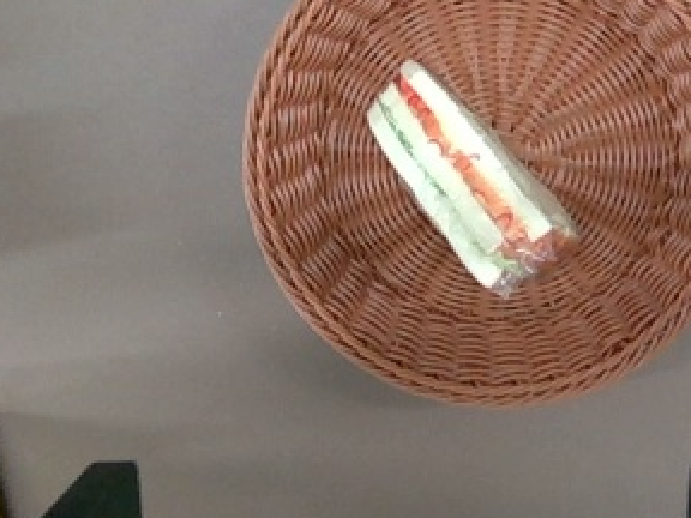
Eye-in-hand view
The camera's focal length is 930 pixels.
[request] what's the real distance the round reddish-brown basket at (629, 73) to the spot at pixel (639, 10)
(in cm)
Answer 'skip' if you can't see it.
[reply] Just about 4.2cm.
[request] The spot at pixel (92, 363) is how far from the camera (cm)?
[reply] 65.7cm from the camera.
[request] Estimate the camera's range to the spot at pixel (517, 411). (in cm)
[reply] 61.9cm from the camera.
